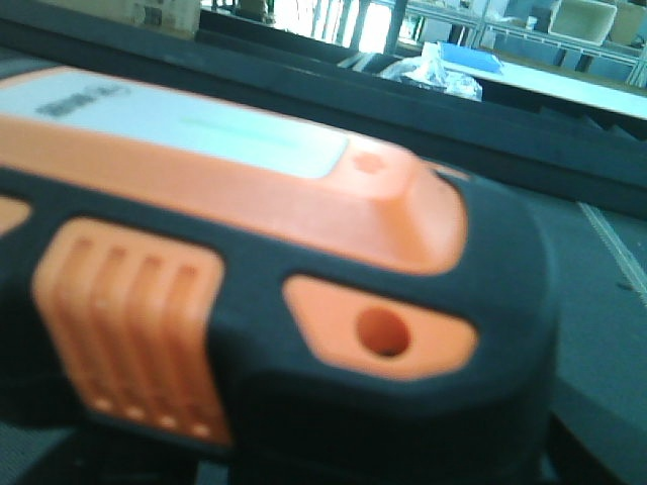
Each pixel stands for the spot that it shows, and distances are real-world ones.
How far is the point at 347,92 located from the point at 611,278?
1.281 ft

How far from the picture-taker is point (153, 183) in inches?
2.58

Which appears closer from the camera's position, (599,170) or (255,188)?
(255,188)

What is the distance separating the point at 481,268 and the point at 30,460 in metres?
0.258

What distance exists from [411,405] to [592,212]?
703 mm

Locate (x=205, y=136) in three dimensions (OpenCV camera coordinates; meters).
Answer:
(-0.018, -0.014, 0.079)

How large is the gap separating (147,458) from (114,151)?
0.051m

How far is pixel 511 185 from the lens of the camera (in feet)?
2.296

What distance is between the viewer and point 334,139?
0.289 ft

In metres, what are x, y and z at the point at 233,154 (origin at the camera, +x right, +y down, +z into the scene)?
(-0.013, -0.011, 0.075)

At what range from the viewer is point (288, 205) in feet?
0.220

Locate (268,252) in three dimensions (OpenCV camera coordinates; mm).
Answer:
(-6, 3, 60)

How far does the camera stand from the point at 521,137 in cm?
66.6

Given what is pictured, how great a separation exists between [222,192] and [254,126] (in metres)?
0.026

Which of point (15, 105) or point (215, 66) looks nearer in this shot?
point (15, 105)

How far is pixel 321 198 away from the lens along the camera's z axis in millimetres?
69

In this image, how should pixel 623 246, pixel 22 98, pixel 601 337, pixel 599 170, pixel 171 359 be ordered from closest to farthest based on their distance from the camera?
pixel 171 359 < pixel 22 98 < pixel 601 337 < pixel 623 246 < pixel 599 170

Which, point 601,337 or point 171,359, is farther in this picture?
point 601,337

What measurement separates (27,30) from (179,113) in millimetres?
801

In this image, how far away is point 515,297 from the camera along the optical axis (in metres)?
0.060

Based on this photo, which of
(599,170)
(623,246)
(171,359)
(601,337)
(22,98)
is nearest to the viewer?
(171,359)

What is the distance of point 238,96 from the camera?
719mm

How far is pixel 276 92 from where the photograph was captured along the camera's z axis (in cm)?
70.3
